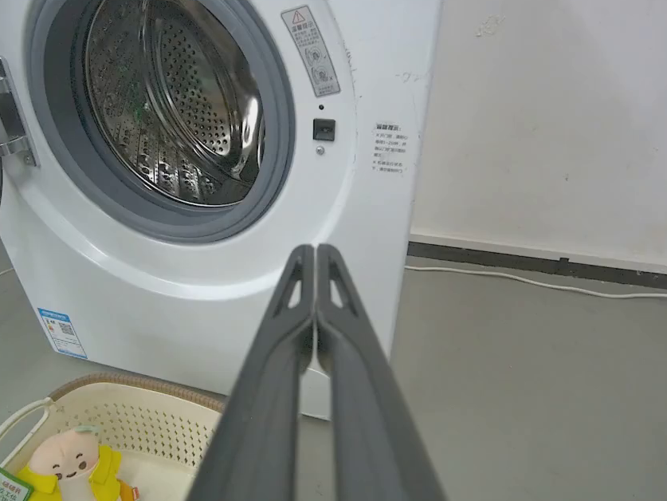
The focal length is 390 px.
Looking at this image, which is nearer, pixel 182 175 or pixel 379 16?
pixel 379 16

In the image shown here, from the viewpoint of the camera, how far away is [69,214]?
1.710 feet

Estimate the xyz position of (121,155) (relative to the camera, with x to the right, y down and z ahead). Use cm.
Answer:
(-31.8, -14.2, 55.2)

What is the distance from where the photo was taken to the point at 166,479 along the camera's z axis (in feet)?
1.77

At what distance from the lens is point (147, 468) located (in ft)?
1.80

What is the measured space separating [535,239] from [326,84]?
76.1 cm

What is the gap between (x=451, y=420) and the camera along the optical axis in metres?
0.66

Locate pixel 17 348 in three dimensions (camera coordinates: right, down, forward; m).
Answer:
(-0.642, 0.200, 0.741)

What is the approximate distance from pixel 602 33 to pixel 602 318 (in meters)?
0.56

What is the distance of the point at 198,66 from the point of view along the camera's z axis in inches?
28.86

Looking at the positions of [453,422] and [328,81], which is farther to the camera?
[453,422]

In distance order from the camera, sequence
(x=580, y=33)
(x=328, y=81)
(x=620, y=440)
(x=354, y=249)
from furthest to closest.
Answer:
(x=580, y=33), (x=620, y=440), (x=354, y=249), (x=328, y=81)

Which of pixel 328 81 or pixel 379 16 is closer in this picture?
pixel 379 16

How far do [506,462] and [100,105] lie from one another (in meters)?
0.79

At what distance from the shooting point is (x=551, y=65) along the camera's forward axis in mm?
754

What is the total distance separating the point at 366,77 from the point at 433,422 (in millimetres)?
551

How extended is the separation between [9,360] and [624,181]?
130.0cm

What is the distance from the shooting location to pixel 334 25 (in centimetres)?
32.8

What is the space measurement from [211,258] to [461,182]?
2.053 ft

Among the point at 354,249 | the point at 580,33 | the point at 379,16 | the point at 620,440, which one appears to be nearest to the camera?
the point at 379,16

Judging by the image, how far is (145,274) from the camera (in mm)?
546

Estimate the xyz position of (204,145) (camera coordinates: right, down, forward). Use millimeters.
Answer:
(-279, -227, 810)

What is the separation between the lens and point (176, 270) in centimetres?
53.0
